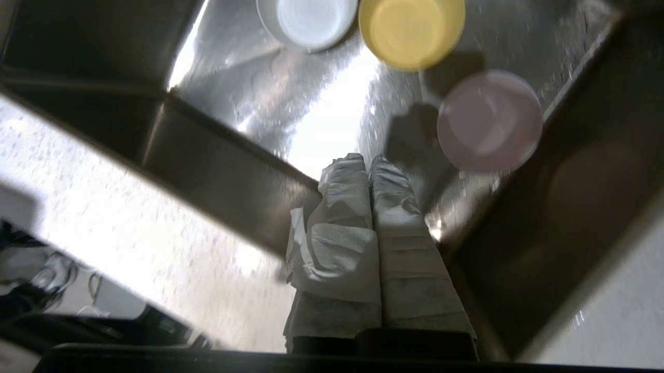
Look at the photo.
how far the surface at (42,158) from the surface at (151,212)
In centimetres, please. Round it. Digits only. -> 10
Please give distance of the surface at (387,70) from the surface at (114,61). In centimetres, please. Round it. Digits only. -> 32
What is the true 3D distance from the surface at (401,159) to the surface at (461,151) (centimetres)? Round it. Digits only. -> 8
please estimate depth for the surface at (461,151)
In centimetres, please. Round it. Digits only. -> 42
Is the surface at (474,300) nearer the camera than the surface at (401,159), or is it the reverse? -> surface at (474,300)
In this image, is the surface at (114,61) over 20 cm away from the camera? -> Yes.
